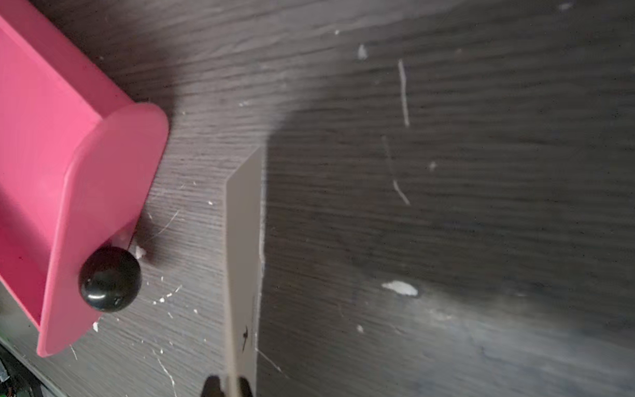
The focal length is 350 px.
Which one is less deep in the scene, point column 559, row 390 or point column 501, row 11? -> point column 501, row 11
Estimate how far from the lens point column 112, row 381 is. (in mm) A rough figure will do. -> 257
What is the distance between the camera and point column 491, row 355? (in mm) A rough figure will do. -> 117
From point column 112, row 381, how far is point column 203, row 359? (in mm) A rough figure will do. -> 138
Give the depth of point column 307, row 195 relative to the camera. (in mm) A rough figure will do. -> 126
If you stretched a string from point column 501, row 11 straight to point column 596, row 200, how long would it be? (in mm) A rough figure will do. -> 45
